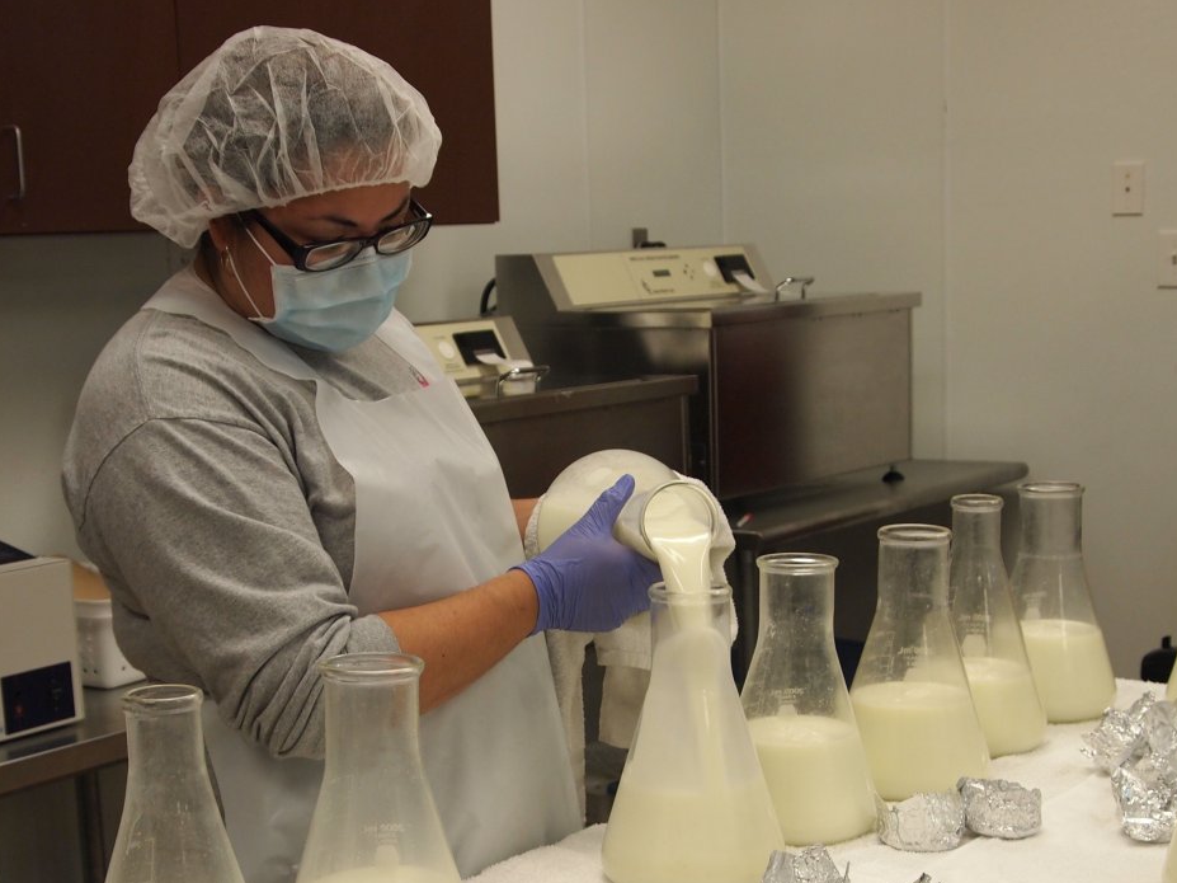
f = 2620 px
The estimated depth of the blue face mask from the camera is 2.2 metres.
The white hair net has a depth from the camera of 2.1 metres.
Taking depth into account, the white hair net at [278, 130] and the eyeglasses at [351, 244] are 0.1 metres apart.
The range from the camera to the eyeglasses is 2.2 metres.
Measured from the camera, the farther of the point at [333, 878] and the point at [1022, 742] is the point at [1022, 742].
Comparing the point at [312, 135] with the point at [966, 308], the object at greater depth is the point at [966, 308].
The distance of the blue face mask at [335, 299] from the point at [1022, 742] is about 0.7 metres.
